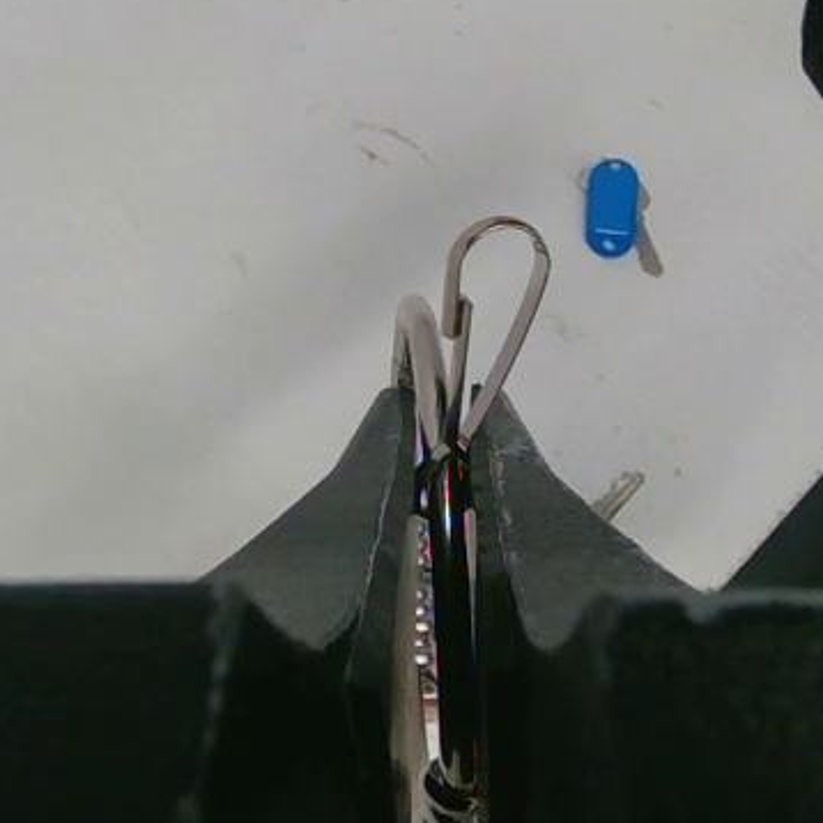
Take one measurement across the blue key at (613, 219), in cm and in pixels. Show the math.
Physical size ≈ 4.6 cm
Edges: (613, 159), (613, 256)
Size in pixels = 256 - 159 = 97 px
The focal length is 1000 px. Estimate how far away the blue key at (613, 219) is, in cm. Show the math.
Distance = focal length · physical size / size in pixels = 1000 · 4.6 / 97 = 47.4 cm
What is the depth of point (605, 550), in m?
0.086
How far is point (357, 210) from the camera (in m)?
0.437
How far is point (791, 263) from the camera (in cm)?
44.9
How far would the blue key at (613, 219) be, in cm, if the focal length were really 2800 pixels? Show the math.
Distance = focal length · physical size / size in pixels = 2800 · 4.6 / 97 = 132.8 cm
